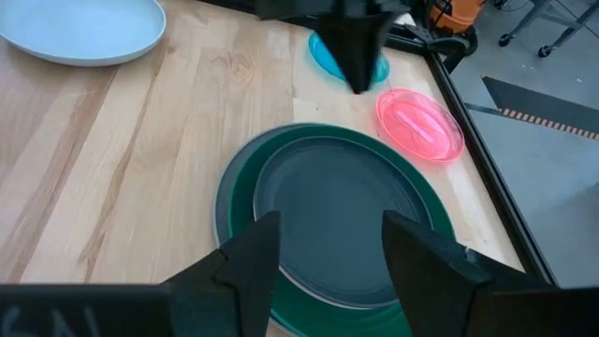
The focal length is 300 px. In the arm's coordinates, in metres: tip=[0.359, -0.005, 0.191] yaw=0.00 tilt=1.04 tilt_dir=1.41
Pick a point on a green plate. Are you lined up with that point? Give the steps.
Green plate: at (313, 318)
Spot straight below the gripper: (254, 329)
Offset right in the image ≈ 0.042 m
Offset up in the image ≈ 0.003 m
Image right, in the arm's axes = (cos(yaw), sin(yaw)) = (cos(0.00), sin(0.00)) = (1.000, 0.000)
Image up, in the arm's axes = (-sin(yaw), cos(yaw)) = (0.000, 1.000)
Move = offset right * image right + offset up * image up = 0.042 * (1.000, 0.000) + 0.003 * (0.000, 1.000) = (0.042, 0.003) m
Target = tip + move = (0.359, -0.005) + (0.042, 0.003) = (0.401, -0.002) m
Distance to move = sqrt(0.042^2 + 0.003^2) = 0.042 m
Lined up (within 0.02 m)? 0.042 >= 0.02, so no
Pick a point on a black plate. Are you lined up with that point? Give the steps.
Black plate: at (331, 185)
Spot straight below the gripper: (254, 329)
Offset right in the image ≈ 0.071 m
Offset up in the image ≈ 0.147 m
Image right, in the arm's axes = (cos(yaw), sin(yaw)) = (cos(0.00), sin(0.00)) = (1.000, 0.000)
Image up, in the arm's axes = (-sin(yaw), cos(yaw)) = (0.000, 1.000)
Move = offset right * image right + offset up * image up = 0.071 * (1.000, 0.000) + 0.147 * (0.000, 1.000) = (0.071, 0.147) m
Target = tip + move = (0.359, -0.005) + (0.071, 0.147) = (0.430, 0.142) m
Distance to move = sqrt(0.071^2 + 0.147^2) = 0.163 m
Lined up (within 0.02 m)? 0.163 >= 0.02, so no
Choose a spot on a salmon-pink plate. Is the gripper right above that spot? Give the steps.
Salmon-pink plate: at (421, 126)
Spot straight below the gripper: (254, 329)
Offset right in the image ≈ 0.248 m
Offset up in the image ≈ 0.314 m
Image right, in the arm's axes = (cos(yaw), sin(yaw)) = (cos(0.00), sin(0.00)) = (1.000, 0.000)
Image up, in the arm's axes = (-sin(yaw), cos(yaw)) = (0.000, 1.000)
Move = offset right * image right + offset up * image up = 0.248 * (1.000, 0.000) + 0.314 * (0.000, 1.000) = (0.248, 0.314) m
Target = tip + move = (0.359, -0.005) + (0.248, 0.314) = (0.607, 0.309) m
Distance to move = sqrt(0.248^2 + 0.314^2) = 0.400 m
Lined up (within 0.02 m)? 0.400 >= 0.02, so no
